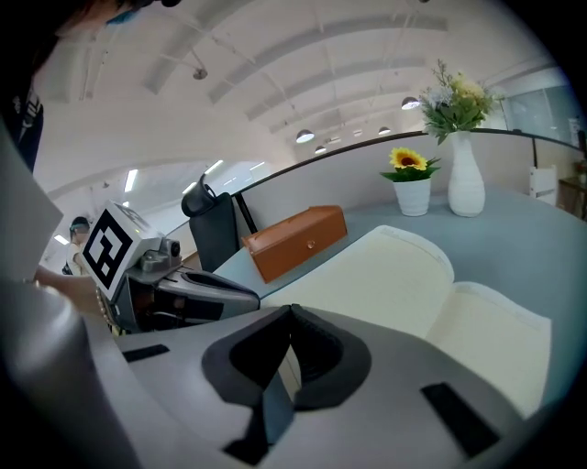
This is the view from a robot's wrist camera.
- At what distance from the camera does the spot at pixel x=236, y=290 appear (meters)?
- About 0.135 m.
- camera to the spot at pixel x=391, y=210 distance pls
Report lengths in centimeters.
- About 39.4 cm.
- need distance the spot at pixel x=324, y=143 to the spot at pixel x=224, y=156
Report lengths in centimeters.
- About 360.2 cm.
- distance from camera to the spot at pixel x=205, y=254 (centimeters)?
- About 72.9 cm.
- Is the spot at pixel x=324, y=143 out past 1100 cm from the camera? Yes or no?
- No.
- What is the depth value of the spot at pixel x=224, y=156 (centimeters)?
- About 296.7 cm.
